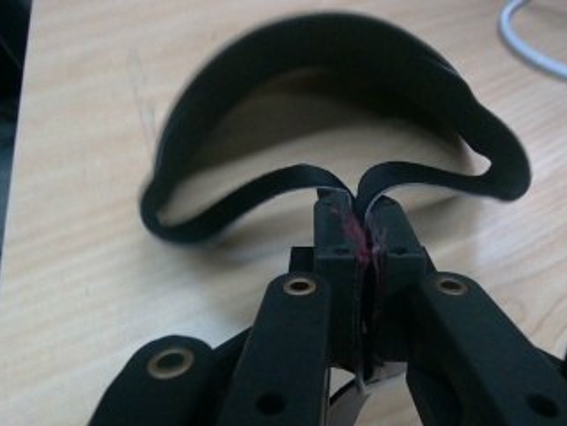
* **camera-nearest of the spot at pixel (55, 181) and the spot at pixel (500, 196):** the spot at pixel (500, 196)
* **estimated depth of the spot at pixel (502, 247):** 15.6 centimeters
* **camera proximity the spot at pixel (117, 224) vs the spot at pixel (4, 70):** the spot at pixel (117, 224)
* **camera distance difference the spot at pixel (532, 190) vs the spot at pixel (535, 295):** 2.9 centimeters
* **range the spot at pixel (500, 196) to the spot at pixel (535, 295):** 4.5 centimeters
